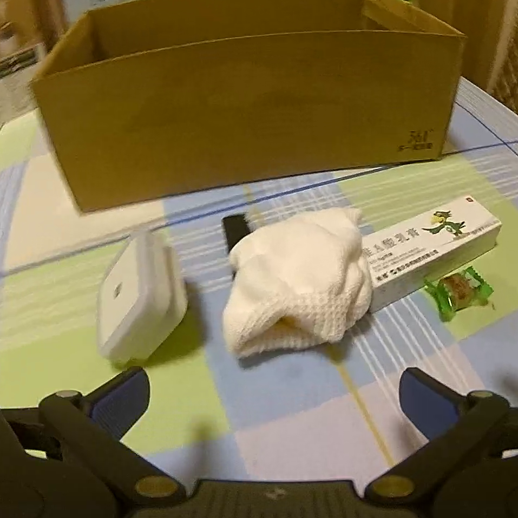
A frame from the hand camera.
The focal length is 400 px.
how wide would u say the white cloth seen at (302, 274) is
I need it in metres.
approximately 0.078 m
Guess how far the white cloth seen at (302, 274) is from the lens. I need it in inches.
approximately 8.3 in
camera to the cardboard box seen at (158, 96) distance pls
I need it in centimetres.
approximately 25.3 cm
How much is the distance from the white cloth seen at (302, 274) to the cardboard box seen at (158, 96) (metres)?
approximately 0.162 m
